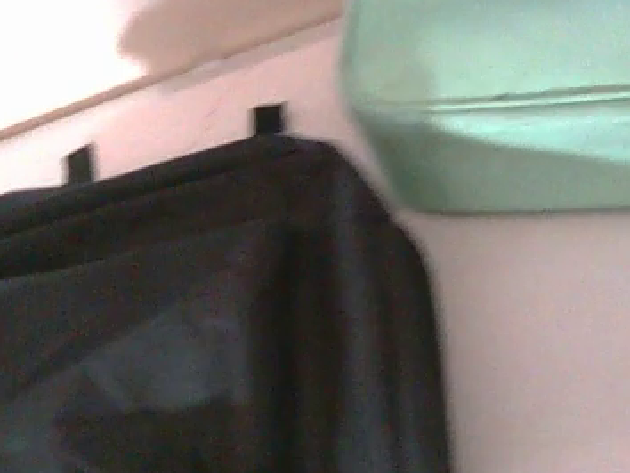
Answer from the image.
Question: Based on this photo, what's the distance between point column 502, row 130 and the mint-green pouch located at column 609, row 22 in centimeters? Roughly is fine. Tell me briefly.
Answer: Close to 7 centimetres.

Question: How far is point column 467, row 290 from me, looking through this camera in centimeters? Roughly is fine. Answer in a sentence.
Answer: That's 38 centimetres.

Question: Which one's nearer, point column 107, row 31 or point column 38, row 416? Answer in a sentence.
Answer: It's point column 38, row 416.

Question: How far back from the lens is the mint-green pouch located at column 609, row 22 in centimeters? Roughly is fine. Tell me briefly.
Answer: Roughly 32 centimetres.

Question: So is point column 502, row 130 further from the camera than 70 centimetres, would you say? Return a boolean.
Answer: false

